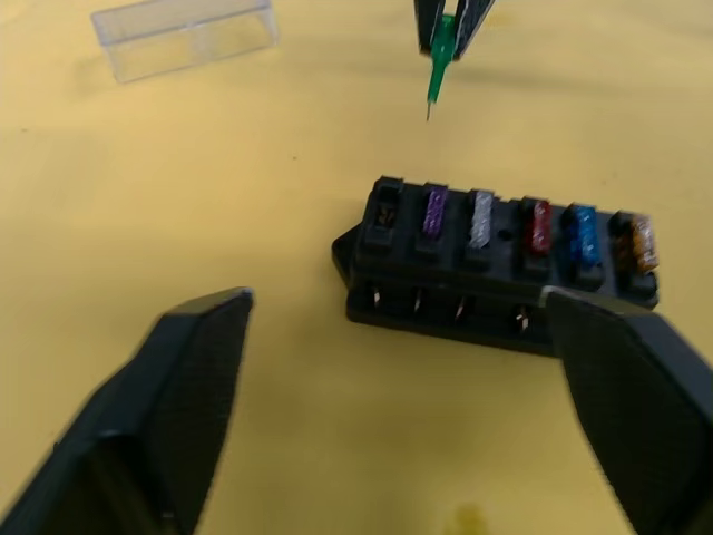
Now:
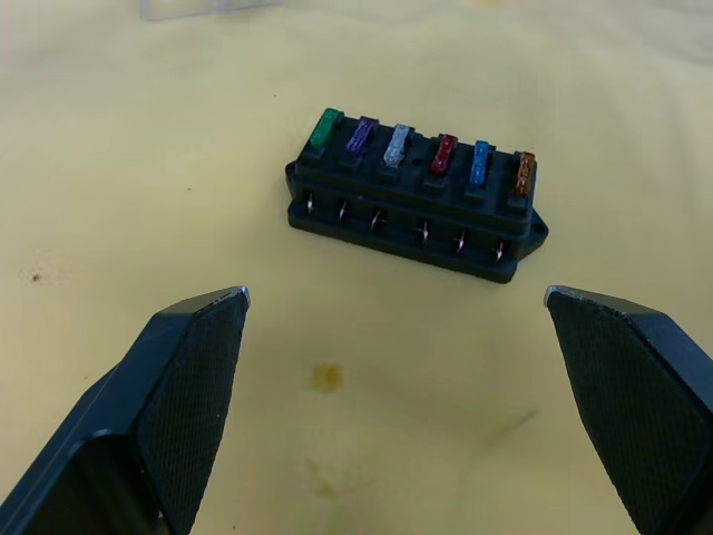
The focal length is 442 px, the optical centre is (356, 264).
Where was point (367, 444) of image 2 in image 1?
out of view
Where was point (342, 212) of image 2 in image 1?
[418, 303]
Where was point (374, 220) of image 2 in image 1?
[460, 309]
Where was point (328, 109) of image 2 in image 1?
[382, 178]
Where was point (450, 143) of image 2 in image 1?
[547, 210]
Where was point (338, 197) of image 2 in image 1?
[413, 287]
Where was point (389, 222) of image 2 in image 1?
[477, 309]
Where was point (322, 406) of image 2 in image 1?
out of view
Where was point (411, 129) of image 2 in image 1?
[492, 196]
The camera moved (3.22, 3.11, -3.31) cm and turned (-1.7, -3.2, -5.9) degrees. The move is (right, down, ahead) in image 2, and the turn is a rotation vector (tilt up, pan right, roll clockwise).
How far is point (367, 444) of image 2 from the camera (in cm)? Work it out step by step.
Same point in image 1: out of view, so can't triangulate
Depth ≈ 13.6 cm
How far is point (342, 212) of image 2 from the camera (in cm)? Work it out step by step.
Same point in image 1: (418, 303)
Lens distortion: small
Corrected for the turn = (418, 303) rotated by (1.7, 3.2, 5.9) degrees = (439, 298)
Disparity in x = 439 - 342 = 97 px
Pixels from centre = 439 - 356 = 83 px
Depth = (focal length · move right - pixels from centre · move ahead) / disparity = (442 · 3.22 - 83 · (-3.31)) / 97 = (1423.24 - (-274.73)) / 97 = 1697.97 / 97 = 17.5 cm
